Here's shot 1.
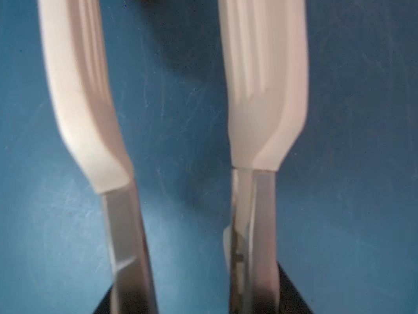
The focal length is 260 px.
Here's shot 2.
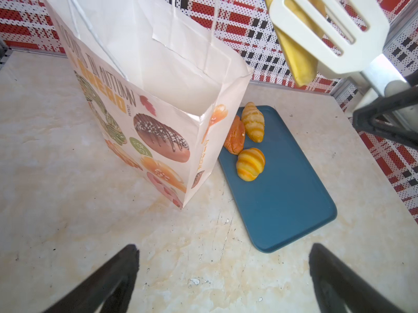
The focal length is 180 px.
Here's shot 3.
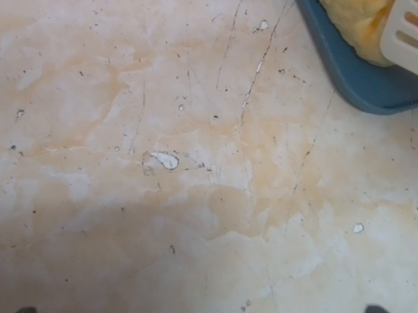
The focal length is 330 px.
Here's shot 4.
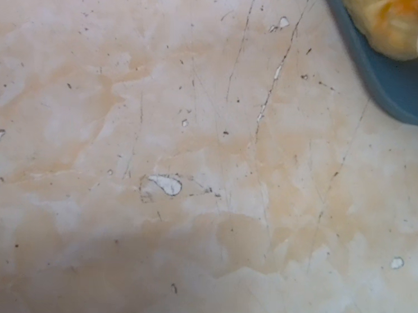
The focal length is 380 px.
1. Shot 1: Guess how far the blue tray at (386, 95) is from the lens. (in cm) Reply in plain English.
Somewhere near 13.8 cm.
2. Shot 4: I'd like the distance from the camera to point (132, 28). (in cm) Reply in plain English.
About 21.3 cm.
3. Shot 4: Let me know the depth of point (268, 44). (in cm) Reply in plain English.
It's 22.4 cm away.
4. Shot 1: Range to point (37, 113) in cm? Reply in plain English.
The camera is 11.3 cm from point (37, 113).
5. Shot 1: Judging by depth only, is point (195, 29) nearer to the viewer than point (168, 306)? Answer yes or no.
yes
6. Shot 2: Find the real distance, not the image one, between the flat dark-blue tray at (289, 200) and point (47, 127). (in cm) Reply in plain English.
The distance is about 57.1 cm.
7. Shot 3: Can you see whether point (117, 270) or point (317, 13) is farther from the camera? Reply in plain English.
Farther: point (317, 13)
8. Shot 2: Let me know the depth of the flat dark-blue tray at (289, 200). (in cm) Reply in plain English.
Around 43.2 cm.
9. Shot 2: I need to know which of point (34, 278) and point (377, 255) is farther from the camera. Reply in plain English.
point (377, 255)
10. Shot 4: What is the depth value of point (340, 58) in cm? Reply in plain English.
It's 23.0 cm away.
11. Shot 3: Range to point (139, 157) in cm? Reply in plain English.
Looks like 18.8 cm.
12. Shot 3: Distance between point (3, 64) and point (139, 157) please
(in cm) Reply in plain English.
They're about 9.2 cm apart.
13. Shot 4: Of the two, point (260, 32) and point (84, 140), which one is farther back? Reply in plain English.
It would be point (260, 32).
